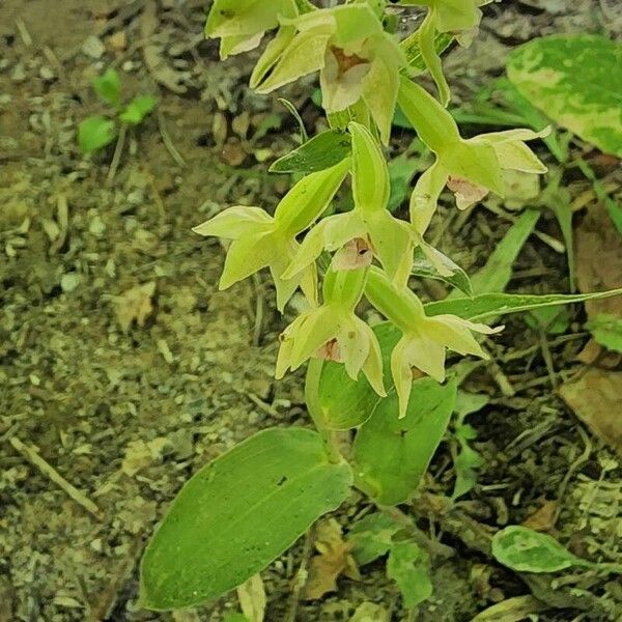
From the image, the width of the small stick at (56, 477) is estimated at 0.3 cm.
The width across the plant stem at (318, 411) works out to 0.3 cm.
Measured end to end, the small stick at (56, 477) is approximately 3.8 cm.
